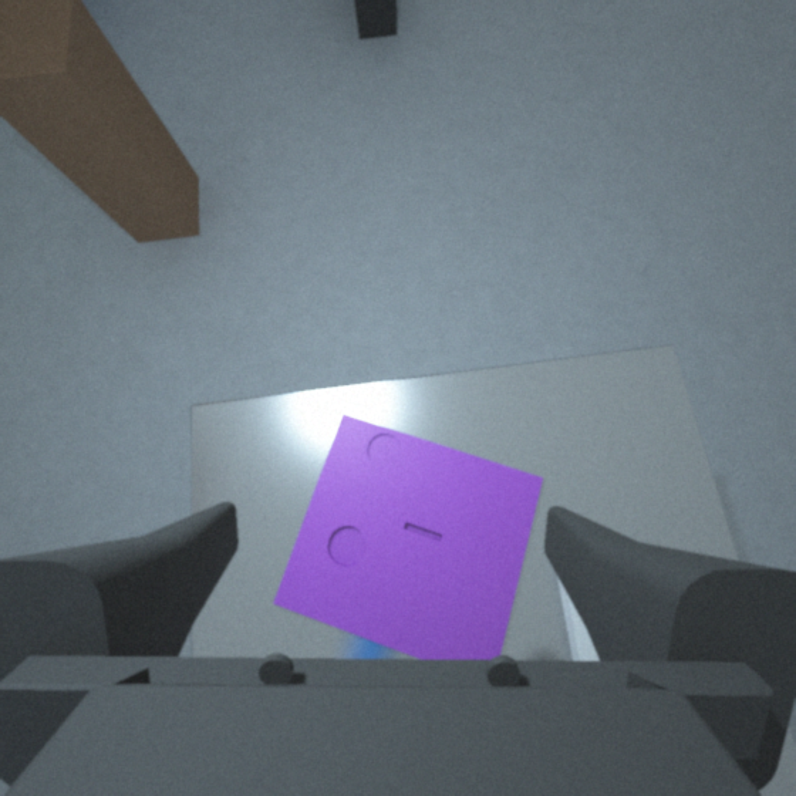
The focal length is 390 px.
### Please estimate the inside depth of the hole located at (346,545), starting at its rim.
0.007 m

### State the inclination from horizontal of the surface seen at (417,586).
0°

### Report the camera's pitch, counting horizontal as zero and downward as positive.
77°

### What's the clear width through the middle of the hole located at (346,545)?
0.038 m

